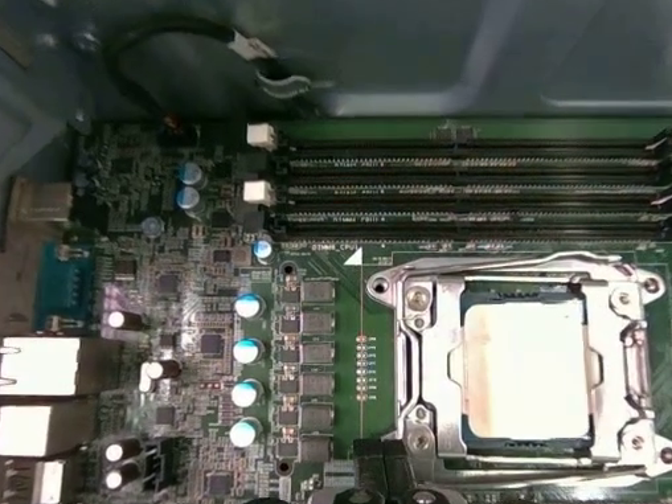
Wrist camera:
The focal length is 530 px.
<question>How far apart, point to point, are point <290, 24> and the metal-framed socket at pixel <413, 364>? (in centimetres)</question>
<answer>About 11.1 cm.</answer>
<question>Figure out whether point <618, 225> or point <58, 351> is nearer the camera.</question>
<answer>Point <58, 351>.</answer>
<question>Compute the depth of point <185, 167> in camera coordinates. (in centimetres)</question>
<answer>About 18.7 cm.</answer>
